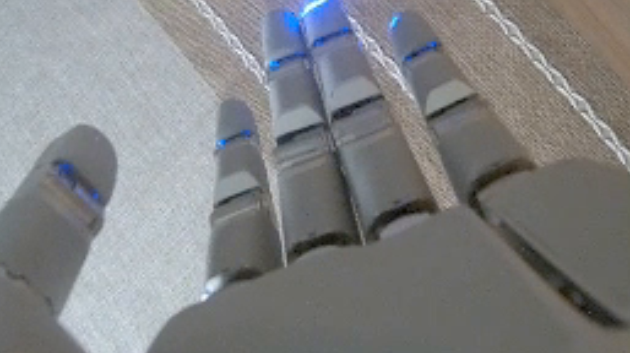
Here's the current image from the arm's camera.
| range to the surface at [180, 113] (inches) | 24 |
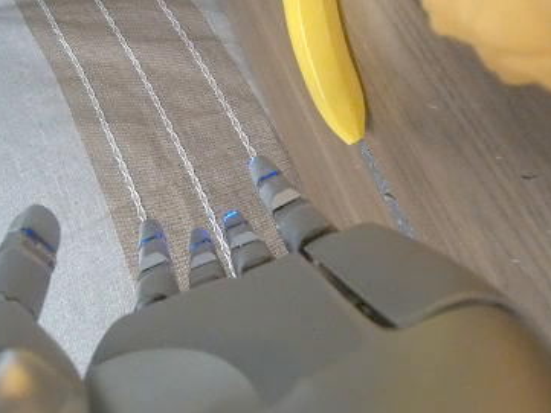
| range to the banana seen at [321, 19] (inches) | 10 |
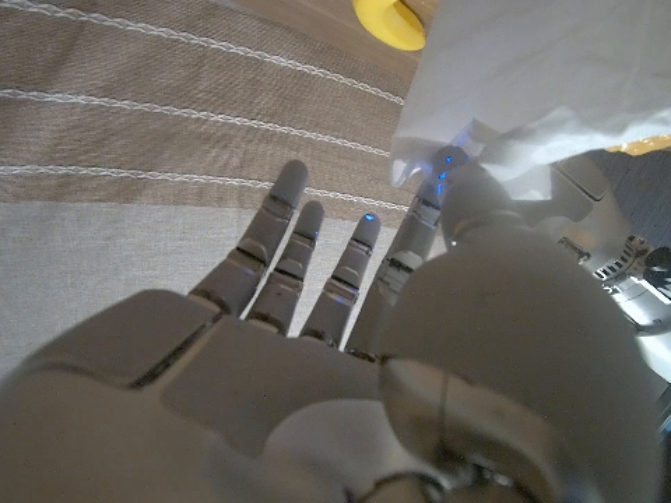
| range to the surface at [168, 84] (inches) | 21 |
